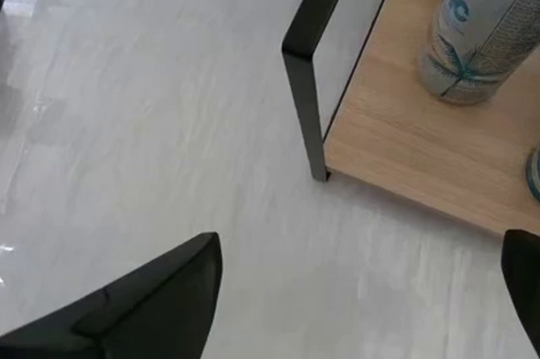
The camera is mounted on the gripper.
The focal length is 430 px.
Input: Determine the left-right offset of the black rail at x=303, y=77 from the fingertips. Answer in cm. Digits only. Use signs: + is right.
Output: -1.8
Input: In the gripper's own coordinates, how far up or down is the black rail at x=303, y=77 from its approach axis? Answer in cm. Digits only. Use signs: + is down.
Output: -3.8
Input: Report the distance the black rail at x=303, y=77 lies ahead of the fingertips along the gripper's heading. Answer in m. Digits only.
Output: 0.062
